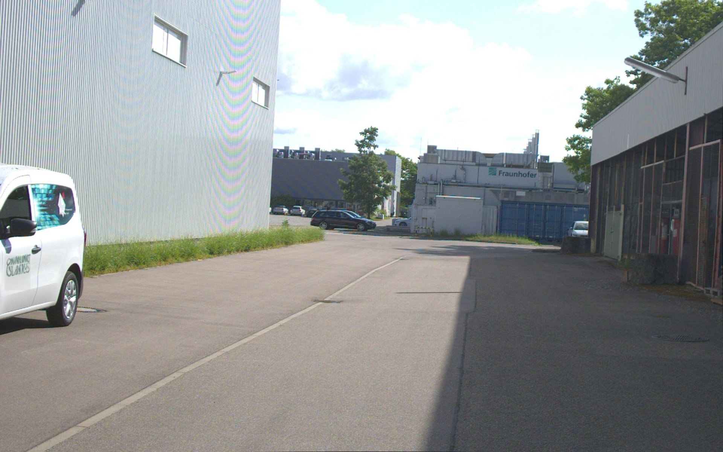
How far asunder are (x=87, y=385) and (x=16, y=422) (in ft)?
6.24

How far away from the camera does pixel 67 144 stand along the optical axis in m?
28.8

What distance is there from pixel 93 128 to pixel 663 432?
914 inches

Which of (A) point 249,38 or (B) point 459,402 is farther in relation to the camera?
(A) point 249,38

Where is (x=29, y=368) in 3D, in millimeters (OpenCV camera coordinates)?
(-2945, 1307, 11534)

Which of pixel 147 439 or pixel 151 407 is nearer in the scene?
pixel 147 439

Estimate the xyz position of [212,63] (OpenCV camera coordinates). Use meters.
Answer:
(-4.88, -5.22, 43.00)

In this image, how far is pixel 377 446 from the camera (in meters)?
8.48

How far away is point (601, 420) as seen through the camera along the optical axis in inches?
386

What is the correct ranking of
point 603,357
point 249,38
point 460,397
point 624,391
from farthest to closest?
point 249,38 > point 603,357 > point 624,391 > point 460,397

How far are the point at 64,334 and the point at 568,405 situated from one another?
6.22 meters

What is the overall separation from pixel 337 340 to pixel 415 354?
1880 millimetres

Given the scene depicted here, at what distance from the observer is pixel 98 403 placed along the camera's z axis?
395 inches

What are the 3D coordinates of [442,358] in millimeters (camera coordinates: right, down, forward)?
(876, 1437, 13593)

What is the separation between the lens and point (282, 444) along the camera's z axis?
28.0 ft

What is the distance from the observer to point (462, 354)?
14.1 metres

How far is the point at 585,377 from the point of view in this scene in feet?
40.7

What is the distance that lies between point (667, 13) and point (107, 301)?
52.6 m

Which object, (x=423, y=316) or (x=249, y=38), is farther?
(x=249, y=38)

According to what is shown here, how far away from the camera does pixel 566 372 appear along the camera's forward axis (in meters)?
12.7

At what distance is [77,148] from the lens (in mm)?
29494

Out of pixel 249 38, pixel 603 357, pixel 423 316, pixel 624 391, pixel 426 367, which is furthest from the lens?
pixel 249 38

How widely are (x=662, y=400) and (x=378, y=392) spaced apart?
2407 millimetres
